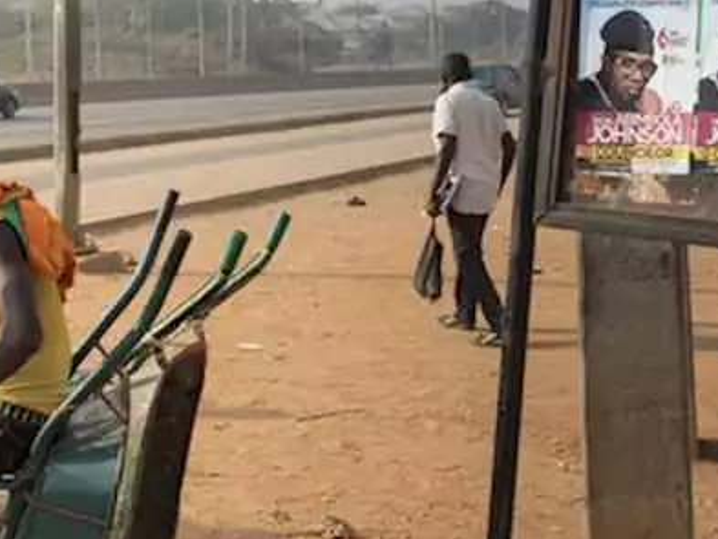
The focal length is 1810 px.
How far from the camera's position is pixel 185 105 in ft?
189

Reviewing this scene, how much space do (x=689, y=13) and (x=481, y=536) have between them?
2.75 metres

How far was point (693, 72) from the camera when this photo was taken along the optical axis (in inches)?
154

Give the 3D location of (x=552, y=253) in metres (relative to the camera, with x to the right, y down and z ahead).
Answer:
(1.61, -0.14, 15.06)

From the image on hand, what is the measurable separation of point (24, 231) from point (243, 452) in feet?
11.1

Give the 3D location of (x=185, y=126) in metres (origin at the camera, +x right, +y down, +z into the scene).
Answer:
(-4.04, -3.31, 42.24)

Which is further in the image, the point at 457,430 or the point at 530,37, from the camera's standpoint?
the point at 457,430

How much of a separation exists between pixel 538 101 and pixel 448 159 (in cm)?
708

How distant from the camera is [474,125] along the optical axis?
434 inches

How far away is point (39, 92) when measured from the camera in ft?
197

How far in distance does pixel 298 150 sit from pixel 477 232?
77.0ft

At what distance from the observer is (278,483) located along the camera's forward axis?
6.99 meters

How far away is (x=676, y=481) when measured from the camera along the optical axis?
17.8ft

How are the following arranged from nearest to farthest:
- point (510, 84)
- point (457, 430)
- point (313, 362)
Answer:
1. point (457, 430)
2. point (313, 362)
3. point (510, 84)

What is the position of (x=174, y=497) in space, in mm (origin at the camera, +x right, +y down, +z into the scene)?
(-477, 591, 4671)

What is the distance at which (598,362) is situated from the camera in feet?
18.0

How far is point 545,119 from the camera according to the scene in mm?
4021

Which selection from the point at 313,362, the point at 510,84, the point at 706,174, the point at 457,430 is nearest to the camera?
the point at 706,174

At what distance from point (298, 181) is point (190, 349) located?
19.7 meters

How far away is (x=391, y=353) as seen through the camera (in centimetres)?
1011

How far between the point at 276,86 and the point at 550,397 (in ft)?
215

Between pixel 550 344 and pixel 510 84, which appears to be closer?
pixel 550 344
